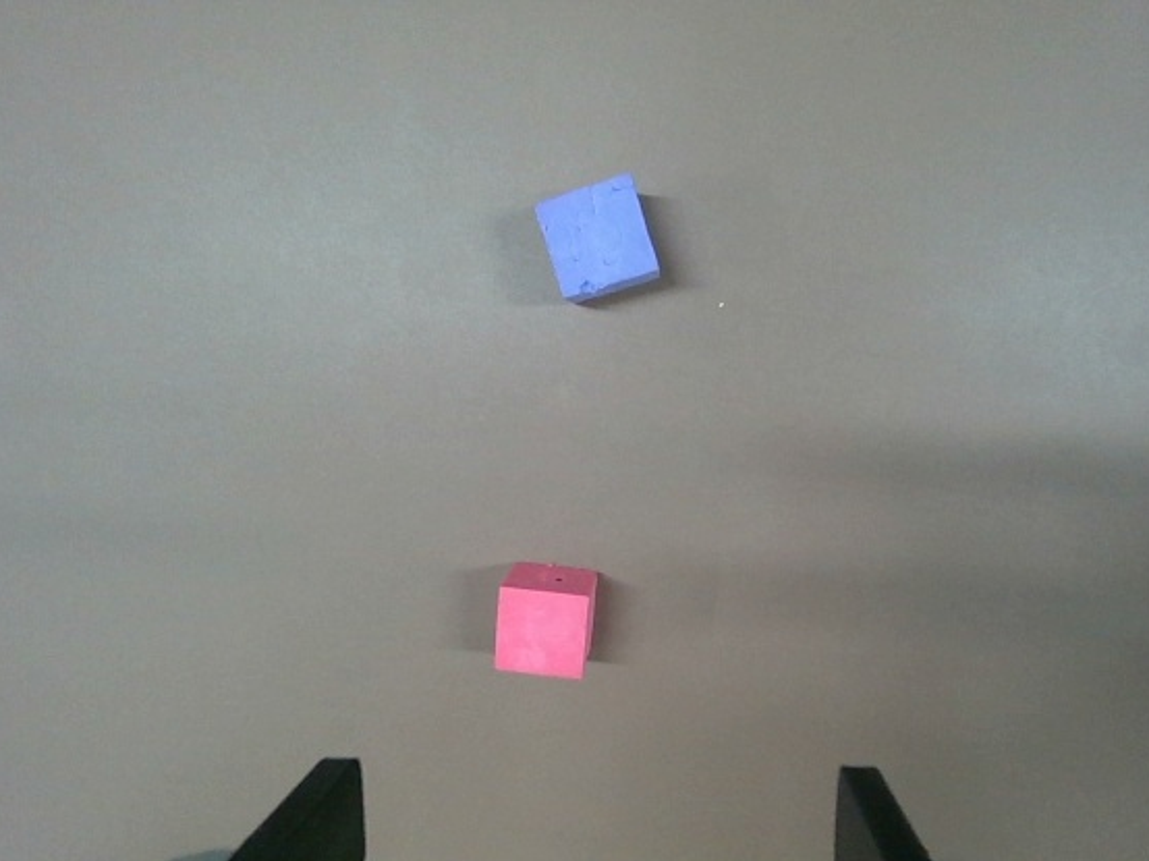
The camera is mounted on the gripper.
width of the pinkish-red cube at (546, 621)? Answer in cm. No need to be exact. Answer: 6 centimeters
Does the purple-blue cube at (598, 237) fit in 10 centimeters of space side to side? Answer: yes
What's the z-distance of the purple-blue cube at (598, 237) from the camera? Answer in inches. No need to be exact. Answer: About 19 inches.
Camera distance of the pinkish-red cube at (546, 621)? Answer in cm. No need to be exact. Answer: Around 53 centimeters.
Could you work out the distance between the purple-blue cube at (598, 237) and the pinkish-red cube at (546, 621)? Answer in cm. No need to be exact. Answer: That's roughly 24 centimeters.
